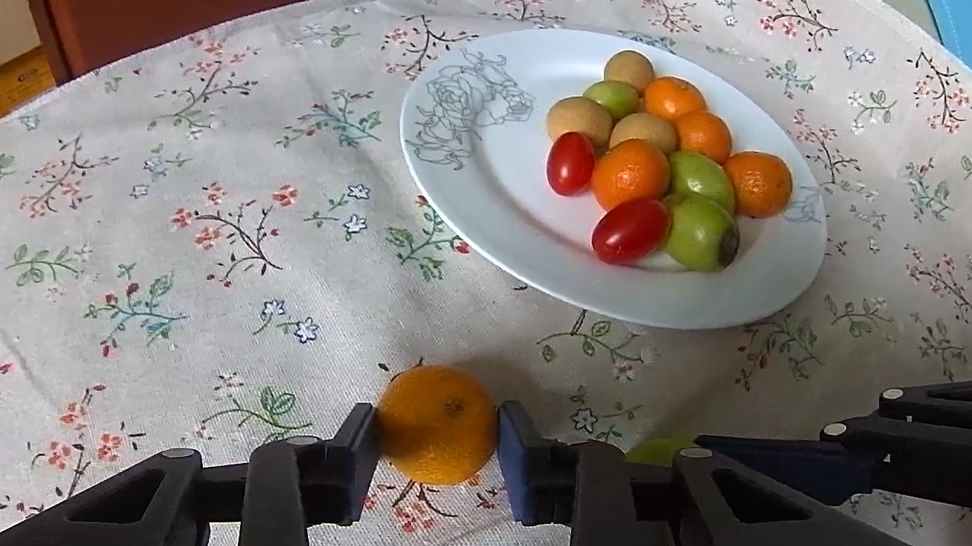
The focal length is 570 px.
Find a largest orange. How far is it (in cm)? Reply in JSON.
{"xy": [434, 414], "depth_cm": 14.0}
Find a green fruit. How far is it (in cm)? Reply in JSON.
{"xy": [705, 236], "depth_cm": 19.3}
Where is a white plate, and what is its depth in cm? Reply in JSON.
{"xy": [472, 126], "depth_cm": 25.4}
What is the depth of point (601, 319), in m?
0.20
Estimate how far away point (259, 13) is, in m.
0.30
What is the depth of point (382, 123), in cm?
26.4
